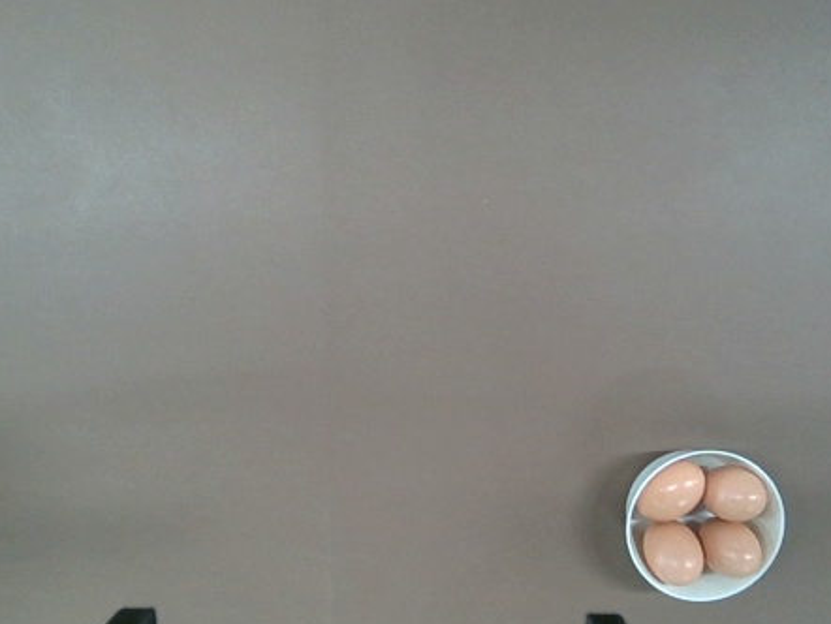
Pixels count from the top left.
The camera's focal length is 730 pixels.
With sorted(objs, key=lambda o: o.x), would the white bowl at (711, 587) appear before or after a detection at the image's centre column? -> after
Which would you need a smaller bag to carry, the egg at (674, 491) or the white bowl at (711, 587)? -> the egg
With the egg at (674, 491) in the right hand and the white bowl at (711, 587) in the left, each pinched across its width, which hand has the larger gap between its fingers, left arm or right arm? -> left arm
